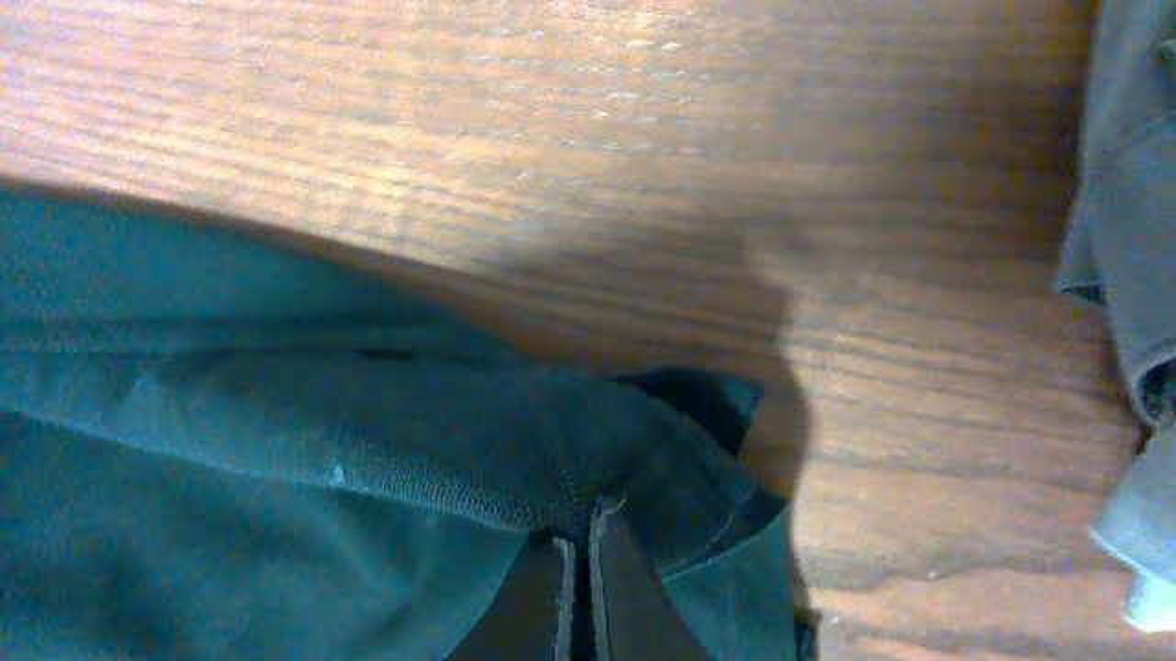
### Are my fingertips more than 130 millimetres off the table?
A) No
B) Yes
A

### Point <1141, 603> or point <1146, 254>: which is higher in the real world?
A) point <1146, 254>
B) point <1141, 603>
A

